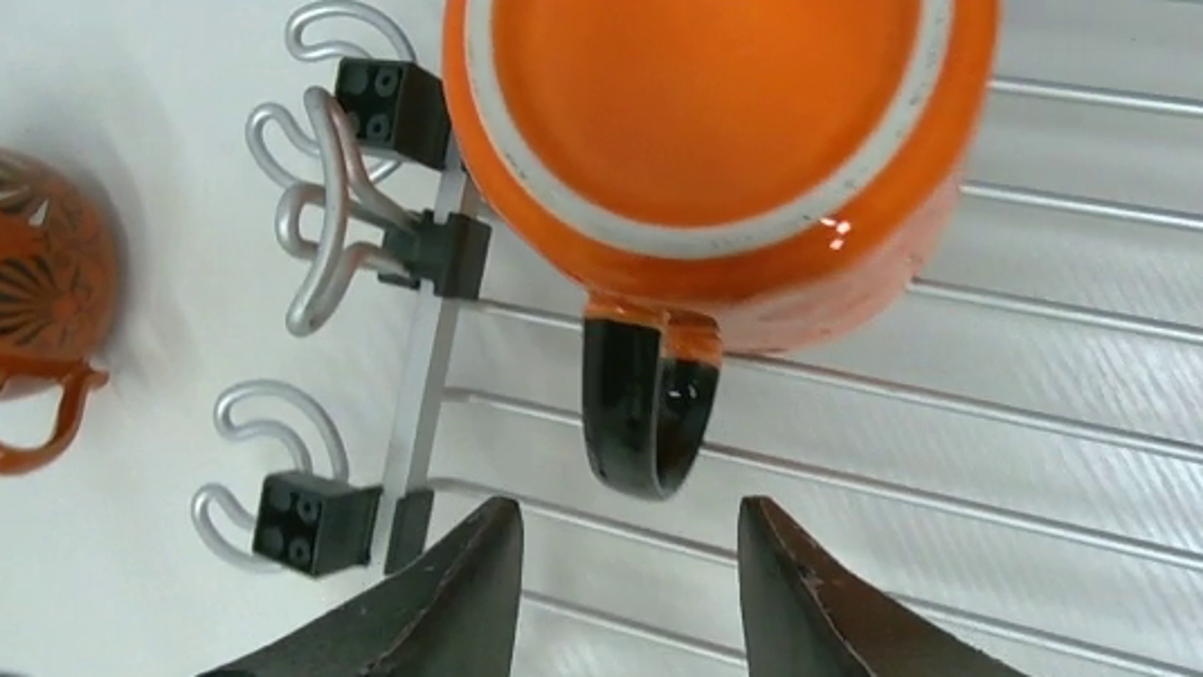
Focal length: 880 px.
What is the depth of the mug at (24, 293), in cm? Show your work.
True size ≈ 9.7 cm
Edge pixels: (24, 158), (24, 471)
Size in pixels = 471 - 158 = 313 px
Depth = focal length · true size / size in pixels = 880 · 9.7 / 313 = 27.3 cm
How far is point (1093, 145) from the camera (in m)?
0.219
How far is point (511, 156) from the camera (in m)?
0.129
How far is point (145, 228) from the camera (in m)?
0.298
